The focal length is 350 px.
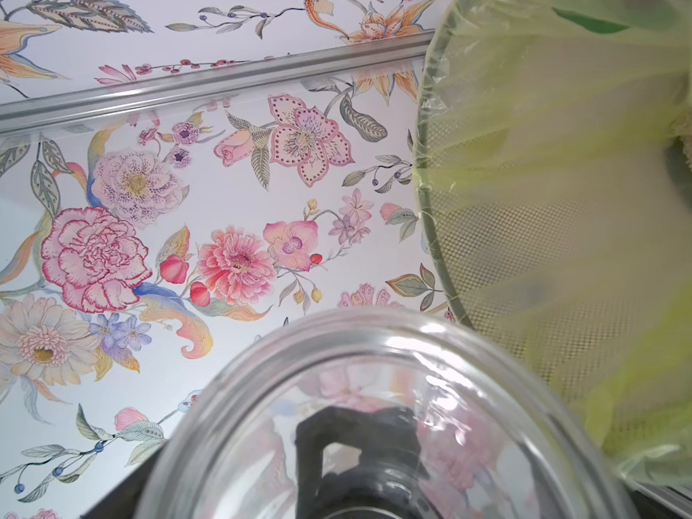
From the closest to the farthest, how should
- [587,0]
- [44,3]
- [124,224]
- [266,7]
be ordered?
1. [587,0]
2. [44,3]
3. [266,7]
4. [124,224]

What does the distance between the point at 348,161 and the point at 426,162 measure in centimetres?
41.5

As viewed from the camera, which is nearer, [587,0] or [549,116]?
[587,0]

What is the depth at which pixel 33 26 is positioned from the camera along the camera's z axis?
427 mm

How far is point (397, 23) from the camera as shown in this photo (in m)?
0.590

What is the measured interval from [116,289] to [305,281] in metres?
0.303

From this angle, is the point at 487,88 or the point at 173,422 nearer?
the point at 487,88

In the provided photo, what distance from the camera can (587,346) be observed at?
22.8cm

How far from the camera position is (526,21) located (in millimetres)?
164

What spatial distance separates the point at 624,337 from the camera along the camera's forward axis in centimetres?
22.6

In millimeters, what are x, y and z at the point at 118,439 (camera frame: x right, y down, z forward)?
(-362, 268, 589)

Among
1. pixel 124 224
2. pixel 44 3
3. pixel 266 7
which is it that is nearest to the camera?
pixel 44 3

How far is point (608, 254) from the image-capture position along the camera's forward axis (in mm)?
254

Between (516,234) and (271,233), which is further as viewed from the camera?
(271,233)

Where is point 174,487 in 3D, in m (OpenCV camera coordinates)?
(-0.037, 0.046, 0.079)

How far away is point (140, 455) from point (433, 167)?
2.073ft

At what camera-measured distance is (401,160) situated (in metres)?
0.674

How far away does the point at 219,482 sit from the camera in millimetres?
70

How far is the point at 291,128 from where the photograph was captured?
0.643 meters

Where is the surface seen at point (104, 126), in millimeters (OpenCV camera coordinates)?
(-396, -206, 595)

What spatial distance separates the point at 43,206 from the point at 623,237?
0.770 metres

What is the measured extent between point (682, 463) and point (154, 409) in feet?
2.184

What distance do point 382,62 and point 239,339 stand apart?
1.807ft
